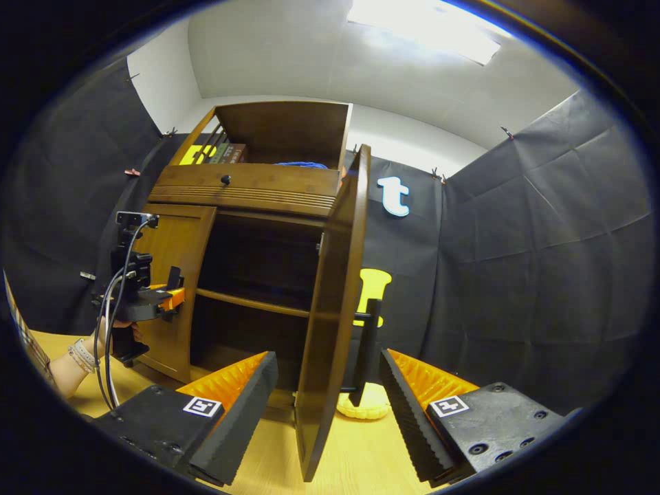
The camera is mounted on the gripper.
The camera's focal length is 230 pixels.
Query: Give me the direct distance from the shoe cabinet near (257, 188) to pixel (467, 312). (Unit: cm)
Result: About 98.0 cm.
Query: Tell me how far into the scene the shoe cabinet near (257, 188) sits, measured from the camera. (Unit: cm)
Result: About 51.3 cm.
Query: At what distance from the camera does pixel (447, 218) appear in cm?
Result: About 112.1 cm.
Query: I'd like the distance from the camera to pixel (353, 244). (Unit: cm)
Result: About 17.3 cm.
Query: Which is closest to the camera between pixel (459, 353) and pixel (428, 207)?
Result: Pixel (459, 353).
